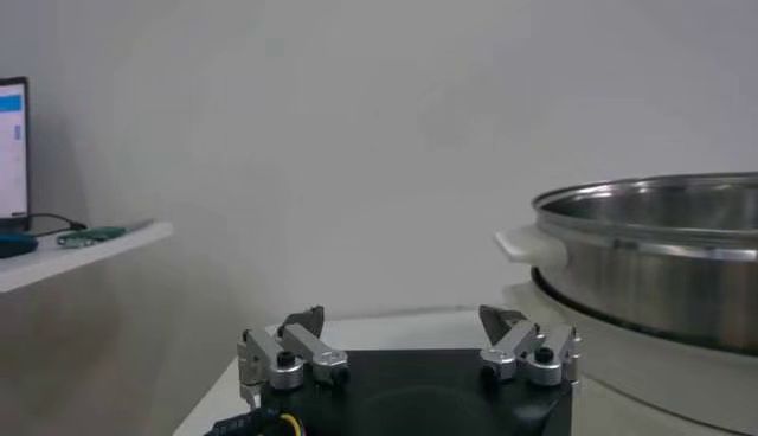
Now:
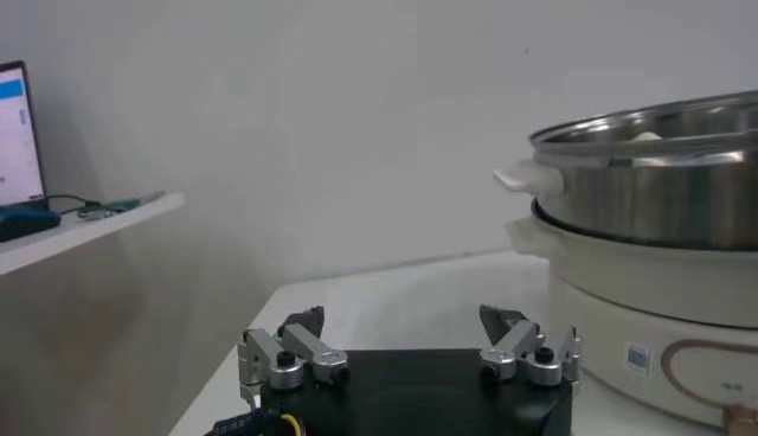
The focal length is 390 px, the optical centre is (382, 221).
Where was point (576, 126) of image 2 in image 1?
[580, 190]
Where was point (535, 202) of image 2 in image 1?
[536, 269]
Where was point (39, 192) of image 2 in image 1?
[23, 210]
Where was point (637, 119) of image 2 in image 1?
[642, 188]
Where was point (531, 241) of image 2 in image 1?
[528, 311]
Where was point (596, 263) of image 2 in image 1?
[596, 345]
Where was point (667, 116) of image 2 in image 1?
[672, 188]
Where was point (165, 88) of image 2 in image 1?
[166, 115]
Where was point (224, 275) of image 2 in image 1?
[207, 308]
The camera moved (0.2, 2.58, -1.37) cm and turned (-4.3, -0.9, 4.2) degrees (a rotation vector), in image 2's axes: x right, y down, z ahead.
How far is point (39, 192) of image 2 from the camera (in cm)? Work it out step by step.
Match in image 1: (23, 210)
Lens distortion: small
Without the rotation = (23, 210) rotated by (4.3, 0.9, -4.2) degrees = (32, 207)
Disparity in y = 207 - 192 = 15 px
Pixels from centre = 207 - 221 = -14 px
Depth = (focal length * move down - pixels from centre * move ahead) / disparity = (390 * 2.58 - (-14) * (-1.37)) / 15 = (1006.2 - 19.18) / 15 = 987.02 / 15 = 65.8 cm
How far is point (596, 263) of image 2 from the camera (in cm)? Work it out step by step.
Match in image 1: (596, 345)
Lens distortion: small
Without the rotation = (596, 345) rotated by (4.3, 0.9, -4.2) degrees = (607, 299)
Disparity in y = 299 - 263 = 36 px
Pixels from centre = 299 - 221 = 78 px
Depth = (focal length * move down - pixels from centre * move ahead) / disparity = (390 * 2.58 - 78 * (-1.37)) / 36 = (1006.2 - (-106.86)) / 36 = 1113.06 / 36 = 30.9 cm
